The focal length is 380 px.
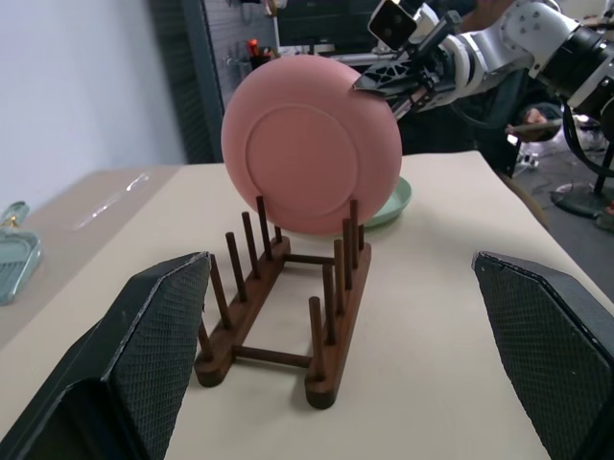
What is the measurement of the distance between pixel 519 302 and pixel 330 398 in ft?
0.725

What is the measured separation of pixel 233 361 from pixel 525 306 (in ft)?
0.918

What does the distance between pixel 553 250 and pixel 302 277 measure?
0.942 feet

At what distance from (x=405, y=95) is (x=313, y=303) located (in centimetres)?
21.9

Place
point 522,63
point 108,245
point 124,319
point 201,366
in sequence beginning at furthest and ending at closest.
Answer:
1. point 108,245
2. point 522,63
3. point 201,366
4. point 124,319

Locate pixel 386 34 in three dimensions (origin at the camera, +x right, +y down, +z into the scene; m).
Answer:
(0.082, -0.201, 0.376)

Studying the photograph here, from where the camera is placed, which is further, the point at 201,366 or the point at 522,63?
the point at 522,63

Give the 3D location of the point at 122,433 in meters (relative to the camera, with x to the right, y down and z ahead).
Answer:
(-0.030, 0.033, 0.061)

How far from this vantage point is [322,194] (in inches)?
14.73

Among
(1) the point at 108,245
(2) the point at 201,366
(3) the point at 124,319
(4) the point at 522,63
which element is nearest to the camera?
(3) the point at 124,319

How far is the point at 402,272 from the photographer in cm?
41.1

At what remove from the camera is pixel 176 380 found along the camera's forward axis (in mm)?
77

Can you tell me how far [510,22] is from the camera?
1.168 ft

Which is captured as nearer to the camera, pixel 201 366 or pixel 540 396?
pixel 540 396

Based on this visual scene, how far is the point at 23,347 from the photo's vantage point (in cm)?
36.0

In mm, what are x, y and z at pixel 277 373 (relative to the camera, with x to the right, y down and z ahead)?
(-22, 114, 308)

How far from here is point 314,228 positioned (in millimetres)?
400

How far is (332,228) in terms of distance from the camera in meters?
0.393

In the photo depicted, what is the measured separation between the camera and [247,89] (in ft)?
1.132

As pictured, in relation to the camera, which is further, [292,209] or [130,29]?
[130,29]

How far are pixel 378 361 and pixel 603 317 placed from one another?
26.0cm

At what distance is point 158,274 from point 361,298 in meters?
0.317

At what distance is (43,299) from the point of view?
0.425m
